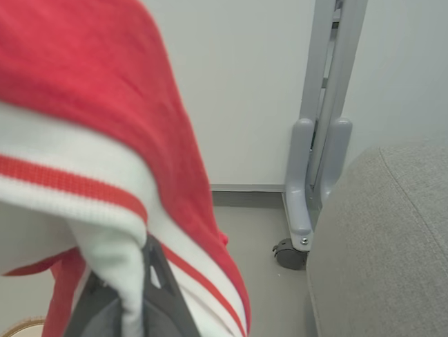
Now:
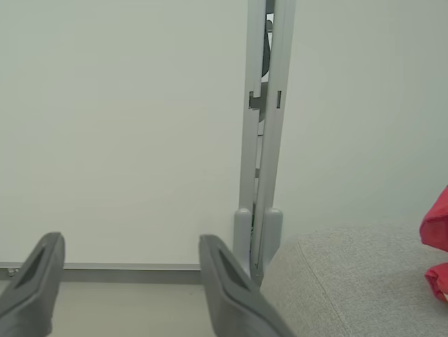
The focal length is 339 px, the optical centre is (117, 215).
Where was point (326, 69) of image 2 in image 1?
out of view
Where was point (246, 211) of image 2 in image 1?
[308, 122]
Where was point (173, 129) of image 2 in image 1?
[225, 21]
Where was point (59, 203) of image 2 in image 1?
hidden
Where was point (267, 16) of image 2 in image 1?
out of view
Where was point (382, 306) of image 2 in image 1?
out of view
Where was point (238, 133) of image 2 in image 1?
[307, 23]
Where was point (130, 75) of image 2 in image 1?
out of view
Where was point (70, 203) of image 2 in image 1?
hidden
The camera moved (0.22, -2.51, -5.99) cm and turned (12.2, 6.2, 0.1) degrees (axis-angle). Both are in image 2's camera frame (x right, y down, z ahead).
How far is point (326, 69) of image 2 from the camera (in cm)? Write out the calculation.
Match in image 1: out of view, so can't triangulate
Depth ≈ 64.6 cm
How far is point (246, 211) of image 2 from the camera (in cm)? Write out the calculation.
Match in image 1: (308, 122)
Lens distortion: small
With the camera's turn undone = (308, 122) rotated by (-12.2, -6.2, -0.1) degrees = (257, 199)
Shift in y = 199 - 211 = -12 px
Pixels from centre = 199 - 215 = -16 px
Depth = (focal length · move down - pixels from centre · move ahead) / shift = (339 · (-2.51) - (-16) · (-5.99)) / (-12) = (-850.89 - 95.84) / (-12) = -946.73 / (-12) = 78.9 cm
